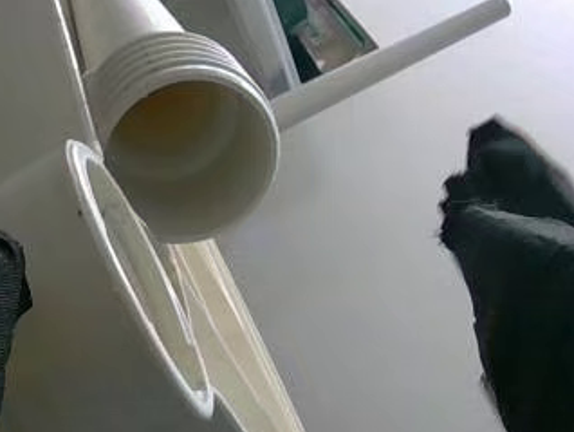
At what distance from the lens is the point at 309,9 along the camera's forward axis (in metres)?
1.016

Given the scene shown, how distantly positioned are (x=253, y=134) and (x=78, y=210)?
0.122 m

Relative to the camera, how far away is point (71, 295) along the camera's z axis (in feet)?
0.420

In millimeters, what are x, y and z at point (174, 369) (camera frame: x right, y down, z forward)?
(-21, 28, 137)

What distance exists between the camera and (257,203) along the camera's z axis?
244 mm

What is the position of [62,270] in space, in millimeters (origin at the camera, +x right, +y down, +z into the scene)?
(-40, 10, 129)

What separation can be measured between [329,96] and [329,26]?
0.350 metres

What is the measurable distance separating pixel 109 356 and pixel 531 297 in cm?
7.5

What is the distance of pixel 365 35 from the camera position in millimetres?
1070

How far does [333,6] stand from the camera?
1047 mm

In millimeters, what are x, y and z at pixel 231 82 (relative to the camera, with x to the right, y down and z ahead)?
(-17, -41, 222)

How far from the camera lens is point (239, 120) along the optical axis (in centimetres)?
25.2

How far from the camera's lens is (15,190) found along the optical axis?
0.143 m

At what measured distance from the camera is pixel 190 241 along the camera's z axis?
9.47 inches

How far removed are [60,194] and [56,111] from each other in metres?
0.085

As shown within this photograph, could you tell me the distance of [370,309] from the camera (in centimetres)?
88.9

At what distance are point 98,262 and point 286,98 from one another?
615 millimetres
